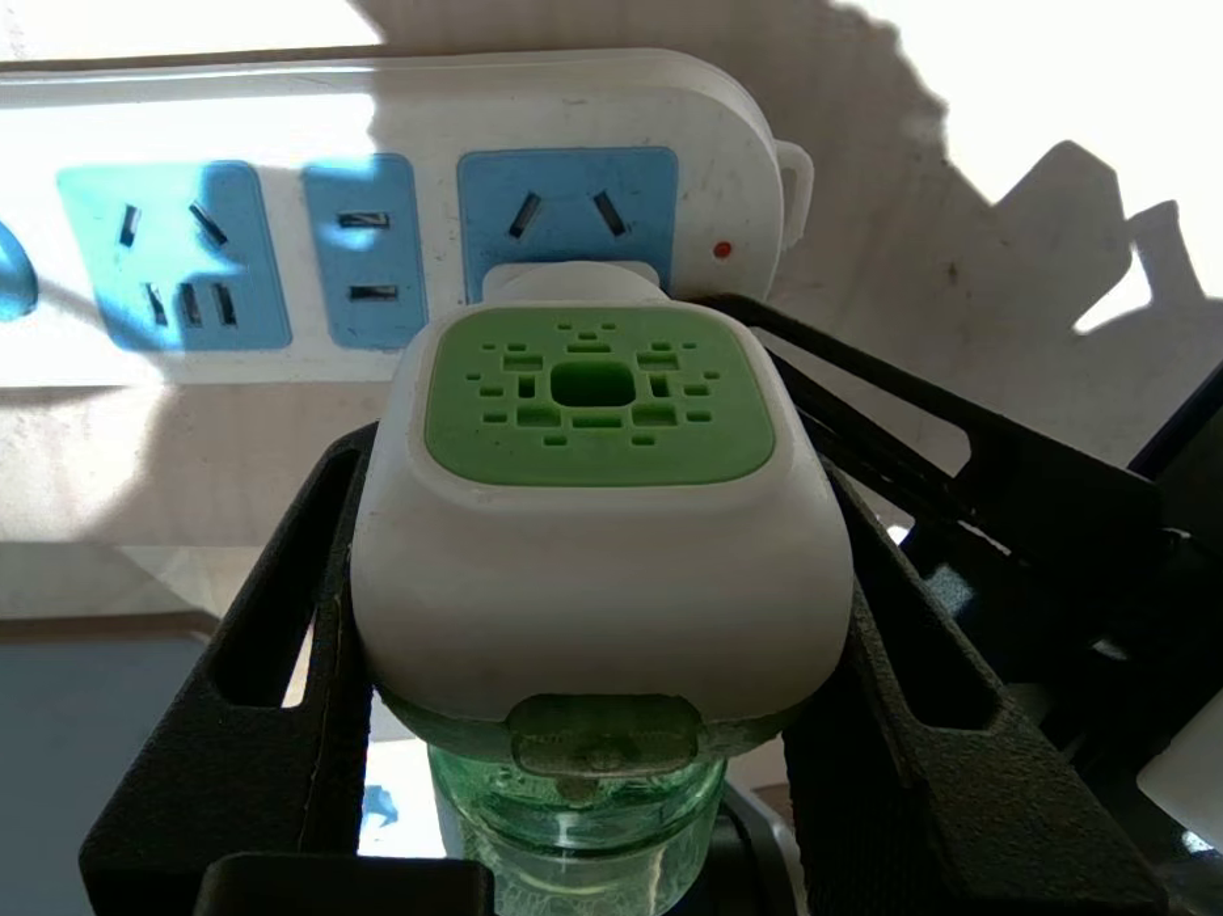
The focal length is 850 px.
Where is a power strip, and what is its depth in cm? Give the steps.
Position in the image: (205, 224)
Endpoints: (275, 64), (287, 380)
Size in pixels = √((287 − 275)² + (380 − 64)²) = 316 px
Actual size ≈ 6.0 cm
Depth = focal length × actual size / size in pixels = 850 × 6.0 / 316 = 16.1 cm
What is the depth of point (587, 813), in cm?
10.3
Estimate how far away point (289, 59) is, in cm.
16.8
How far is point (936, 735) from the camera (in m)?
0.077
